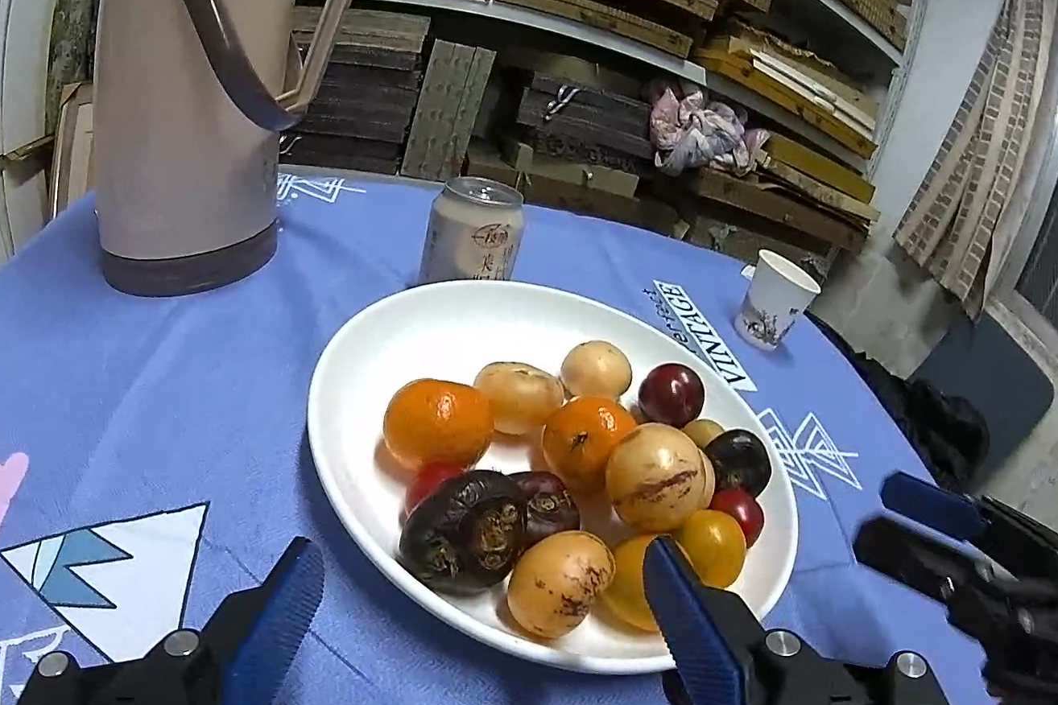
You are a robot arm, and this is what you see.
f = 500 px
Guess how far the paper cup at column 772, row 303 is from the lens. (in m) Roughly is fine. About 0.41 meters.
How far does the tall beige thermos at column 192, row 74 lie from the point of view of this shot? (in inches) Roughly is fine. About 8 inches.
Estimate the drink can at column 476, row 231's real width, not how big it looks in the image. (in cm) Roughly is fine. My estimate is 6 centimeters.
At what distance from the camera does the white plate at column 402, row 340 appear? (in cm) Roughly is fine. It's roughly 28 centimeters from the lens.
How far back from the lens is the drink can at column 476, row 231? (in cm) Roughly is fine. 30 centimeters from the camera.
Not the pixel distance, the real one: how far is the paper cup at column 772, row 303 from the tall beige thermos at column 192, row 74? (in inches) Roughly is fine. 20 inches or so.
